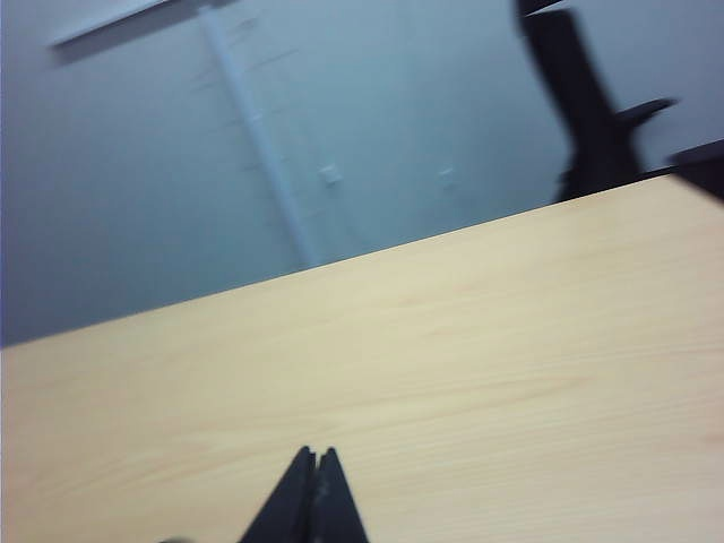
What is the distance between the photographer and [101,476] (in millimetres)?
450

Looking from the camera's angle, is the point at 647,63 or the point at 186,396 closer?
the point at 186,396

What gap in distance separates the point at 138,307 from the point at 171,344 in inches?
68.29

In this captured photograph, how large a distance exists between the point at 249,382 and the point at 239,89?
5.079 ft

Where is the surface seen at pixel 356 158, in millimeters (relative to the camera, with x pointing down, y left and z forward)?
(-413, 43, 1912)

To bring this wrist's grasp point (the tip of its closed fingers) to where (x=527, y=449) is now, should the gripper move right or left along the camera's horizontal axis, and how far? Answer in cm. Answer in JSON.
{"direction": "right", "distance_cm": 11.0}

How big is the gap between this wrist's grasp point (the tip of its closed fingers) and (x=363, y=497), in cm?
26.3

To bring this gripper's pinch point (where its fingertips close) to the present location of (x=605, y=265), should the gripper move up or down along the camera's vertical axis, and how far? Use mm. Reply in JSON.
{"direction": "up", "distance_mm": 42}

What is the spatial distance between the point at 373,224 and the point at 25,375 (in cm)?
141.4

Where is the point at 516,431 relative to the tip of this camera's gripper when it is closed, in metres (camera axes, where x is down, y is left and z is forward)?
(0.071, -0.108, 0.250)

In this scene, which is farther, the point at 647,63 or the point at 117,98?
the point at 117,98

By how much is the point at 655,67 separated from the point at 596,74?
2.234 feet

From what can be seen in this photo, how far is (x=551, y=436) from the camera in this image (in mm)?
332

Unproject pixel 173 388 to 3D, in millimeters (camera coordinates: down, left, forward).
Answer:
(129, 211, 560)

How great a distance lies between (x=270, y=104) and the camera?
184.5cm

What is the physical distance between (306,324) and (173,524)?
0.892ft

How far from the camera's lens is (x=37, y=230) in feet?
6.90

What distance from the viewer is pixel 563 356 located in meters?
0.40

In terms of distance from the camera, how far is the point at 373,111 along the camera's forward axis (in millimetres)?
1834

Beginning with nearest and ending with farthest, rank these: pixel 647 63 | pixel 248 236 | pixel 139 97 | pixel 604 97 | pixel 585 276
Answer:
pixel 585 276 < pixel 604 97 < pixel 647 63 < pixel 139 97 < pixel 248 236

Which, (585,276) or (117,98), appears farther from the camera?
(117,98)

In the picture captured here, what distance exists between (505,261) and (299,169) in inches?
57.65

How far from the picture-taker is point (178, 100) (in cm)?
185.5

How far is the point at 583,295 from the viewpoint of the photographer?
47.3 centimetres

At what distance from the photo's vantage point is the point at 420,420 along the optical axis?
38.6cm

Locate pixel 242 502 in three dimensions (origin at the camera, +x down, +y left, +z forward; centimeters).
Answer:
(16.5, 8.9, 36.6)

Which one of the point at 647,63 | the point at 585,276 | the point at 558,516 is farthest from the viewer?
the point at 647,63
